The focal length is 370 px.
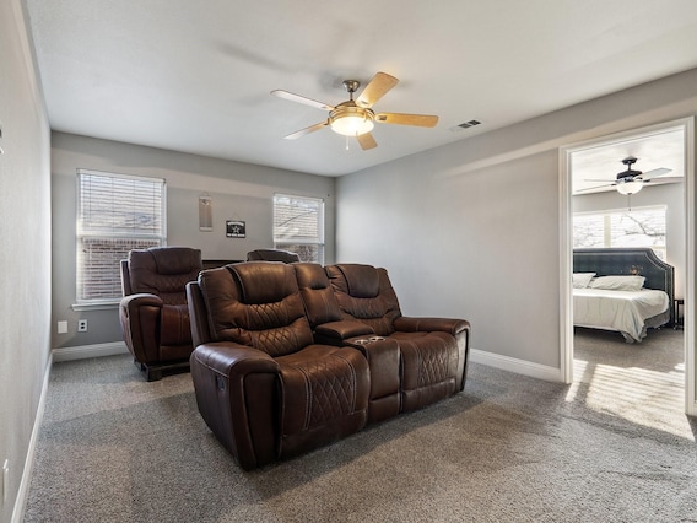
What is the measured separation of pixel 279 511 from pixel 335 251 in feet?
15.8

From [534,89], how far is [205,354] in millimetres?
3173

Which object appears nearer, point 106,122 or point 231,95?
point 231,95

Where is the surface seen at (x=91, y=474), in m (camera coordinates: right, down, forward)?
(-1.37, 1.14, 1.94)

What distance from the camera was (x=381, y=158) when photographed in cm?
511

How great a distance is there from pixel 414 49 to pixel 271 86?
118cm

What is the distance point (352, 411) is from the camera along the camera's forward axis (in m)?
2.24

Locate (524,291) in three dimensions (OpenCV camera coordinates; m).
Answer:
(1.77, 0.30, 3.68)

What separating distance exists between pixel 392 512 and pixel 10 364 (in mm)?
1743

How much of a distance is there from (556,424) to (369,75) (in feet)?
9.35

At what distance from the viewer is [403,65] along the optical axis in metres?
2.64

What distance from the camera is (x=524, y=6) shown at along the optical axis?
203 centimetres

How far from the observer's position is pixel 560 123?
342 centimetres

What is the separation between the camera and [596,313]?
17.1ft

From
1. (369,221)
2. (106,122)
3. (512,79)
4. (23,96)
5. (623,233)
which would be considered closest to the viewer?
(23,96)

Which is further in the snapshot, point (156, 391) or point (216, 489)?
point (156, 391)

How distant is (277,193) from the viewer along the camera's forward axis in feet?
18.4

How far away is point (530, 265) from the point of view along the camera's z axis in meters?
3.63

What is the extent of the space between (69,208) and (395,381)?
13.2 feet

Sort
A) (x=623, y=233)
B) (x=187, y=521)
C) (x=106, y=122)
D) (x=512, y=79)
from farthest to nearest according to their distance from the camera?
1. (x=623, y=233)
2. (x=106, y=122)
3. (x=512, y=79)
4. (x=187, y=521)

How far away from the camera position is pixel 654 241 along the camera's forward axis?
6.49m

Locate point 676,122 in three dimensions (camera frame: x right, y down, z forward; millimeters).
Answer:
(2453, -1042, 2742)

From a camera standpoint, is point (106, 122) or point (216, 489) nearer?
point (216, 489)
